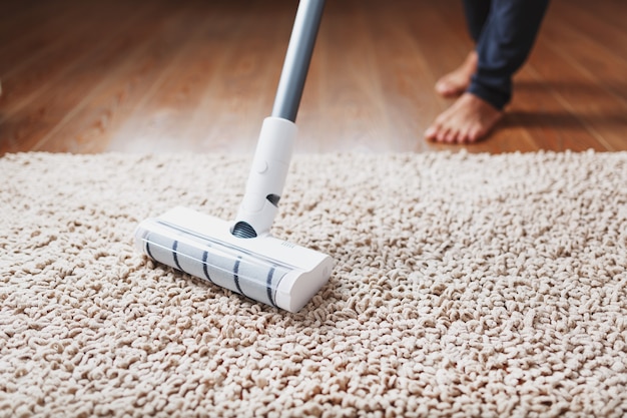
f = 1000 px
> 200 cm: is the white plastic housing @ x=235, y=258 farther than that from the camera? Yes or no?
no
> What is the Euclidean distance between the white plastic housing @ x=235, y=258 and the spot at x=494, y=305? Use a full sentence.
The spot at x=494, y=305 lies at a distance from the white plastic housing @ x=235, y=258 of about 32 cm.
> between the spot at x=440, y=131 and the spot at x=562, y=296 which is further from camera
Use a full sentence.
Of the spot at x=440, y=131 and the spot at x=562, y=296, the one with the larger depth is the spot at x=440, y=131.
